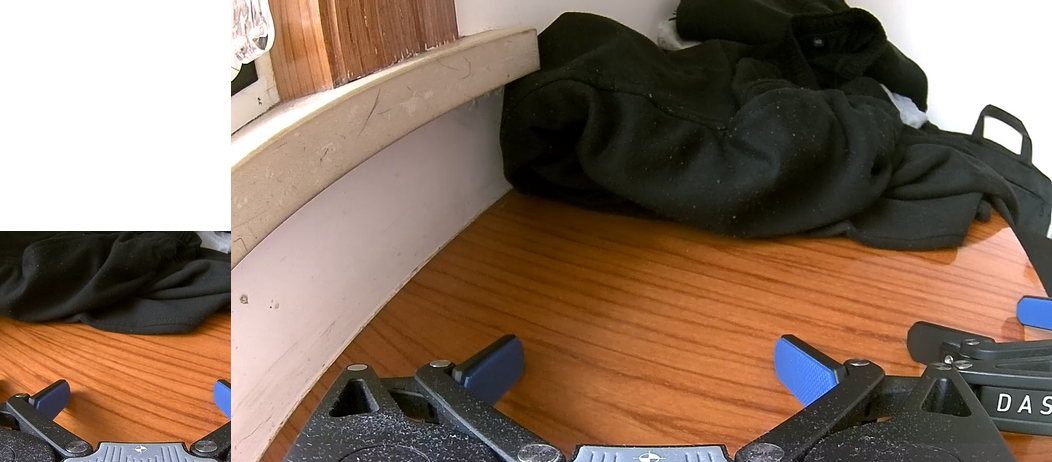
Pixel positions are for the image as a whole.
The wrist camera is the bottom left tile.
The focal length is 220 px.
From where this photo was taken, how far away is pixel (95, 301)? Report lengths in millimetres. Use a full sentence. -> From the lens, pixel (95, 301) is about 179 millimetres away.
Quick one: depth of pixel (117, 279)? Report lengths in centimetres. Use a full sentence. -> Relative to the camera, pixel (117, 279) sits at a depth of 17.8 centimetres.
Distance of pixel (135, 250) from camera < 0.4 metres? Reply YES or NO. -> YES.
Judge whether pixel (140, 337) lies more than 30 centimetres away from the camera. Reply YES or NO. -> NO.
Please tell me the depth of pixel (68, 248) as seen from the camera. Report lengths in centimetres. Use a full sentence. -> From the lens, pixel (68, 248) is about 17.3 centimetres away.
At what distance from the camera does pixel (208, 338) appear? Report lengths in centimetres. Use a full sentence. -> The camera is separated from pixel (208, 338) by 17.2 centimetres.
